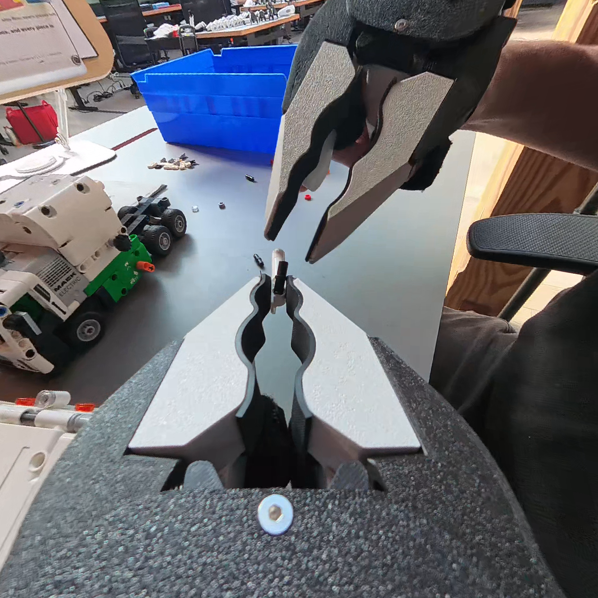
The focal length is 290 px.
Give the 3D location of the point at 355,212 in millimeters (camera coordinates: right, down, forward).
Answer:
(27, -42, 147)

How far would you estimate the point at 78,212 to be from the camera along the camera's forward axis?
196 millimetres

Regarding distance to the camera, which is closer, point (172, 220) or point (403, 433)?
point (403, 433)

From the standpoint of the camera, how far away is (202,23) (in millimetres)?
2735

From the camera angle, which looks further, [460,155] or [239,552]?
[460,155]

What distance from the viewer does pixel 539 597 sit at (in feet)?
0.14

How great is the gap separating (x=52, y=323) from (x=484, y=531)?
0.24m

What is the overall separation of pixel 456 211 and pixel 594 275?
0.434 feet

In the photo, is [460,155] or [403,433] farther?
[460,155]

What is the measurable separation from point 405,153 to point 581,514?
0.19 m

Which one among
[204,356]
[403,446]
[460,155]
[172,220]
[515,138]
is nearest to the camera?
[403,446]

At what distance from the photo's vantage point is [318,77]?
15.5 cm

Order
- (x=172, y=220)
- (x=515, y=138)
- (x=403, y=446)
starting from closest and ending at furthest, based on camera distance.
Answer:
(x=403, y=446)
(x=515, y=138)
(x=172, y=220)

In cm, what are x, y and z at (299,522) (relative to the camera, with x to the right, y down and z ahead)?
(0.0, 3.8, 4.7)

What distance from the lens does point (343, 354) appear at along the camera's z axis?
90mm

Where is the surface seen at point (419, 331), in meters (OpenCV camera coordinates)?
(0.087, 0.025, 0.218)

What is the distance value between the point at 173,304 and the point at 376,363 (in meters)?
0.21

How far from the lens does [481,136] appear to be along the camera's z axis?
2.35 m

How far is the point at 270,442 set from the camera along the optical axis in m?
0.16

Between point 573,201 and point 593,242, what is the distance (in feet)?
1.47

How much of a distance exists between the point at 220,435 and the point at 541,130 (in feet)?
1.04

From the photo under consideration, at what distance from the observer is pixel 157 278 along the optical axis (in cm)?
27.5

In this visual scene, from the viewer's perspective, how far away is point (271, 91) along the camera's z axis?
1.295 feet
